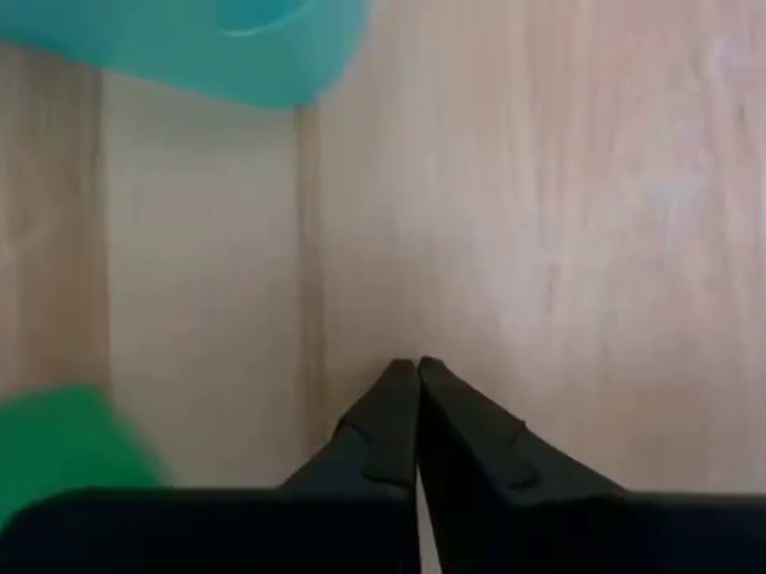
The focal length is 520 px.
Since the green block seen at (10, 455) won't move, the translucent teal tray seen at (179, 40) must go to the left in the image to meet it.
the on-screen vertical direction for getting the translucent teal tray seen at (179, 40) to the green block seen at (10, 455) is down
